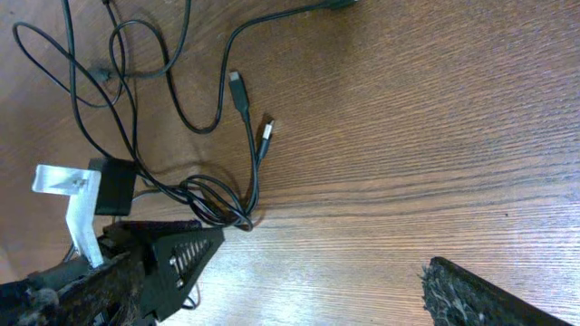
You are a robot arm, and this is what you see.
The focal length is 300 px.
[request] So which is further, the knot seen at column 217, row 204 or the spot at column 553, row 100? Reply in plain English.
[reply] It would be the knot seen at column 217, row 204.
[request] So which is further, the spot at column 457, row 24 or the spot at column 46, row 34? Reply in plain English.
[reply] It would be the spot at column 46, row 34.
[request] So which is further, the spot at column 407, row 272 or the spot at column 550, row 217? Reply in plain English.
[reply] It would be the spot at column 407, row 272.
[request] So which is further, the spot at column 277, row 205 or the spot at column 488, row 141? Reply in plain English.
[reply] It would be the spot at column 277, row 205.
